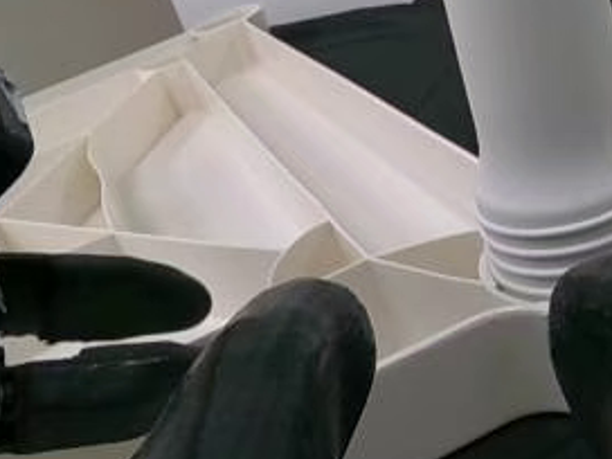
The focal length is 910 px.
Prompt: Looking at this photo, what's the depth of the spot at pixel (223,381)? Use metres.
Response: 0.074 metres

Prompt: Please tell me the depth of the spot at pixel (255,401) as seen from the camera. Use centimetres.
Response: 7.1 centimetres

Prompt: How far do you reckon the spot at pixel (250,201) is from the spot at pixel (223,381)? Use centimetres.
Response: 34.8 centimetres

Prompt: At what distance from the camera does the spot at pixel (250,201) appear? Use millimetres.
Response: 421 millimetres

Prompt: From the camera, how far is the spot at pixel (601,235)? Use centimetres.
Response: 22.4 centimetres

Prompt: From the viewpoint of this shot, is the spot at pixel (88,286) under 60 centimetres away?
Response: Yes

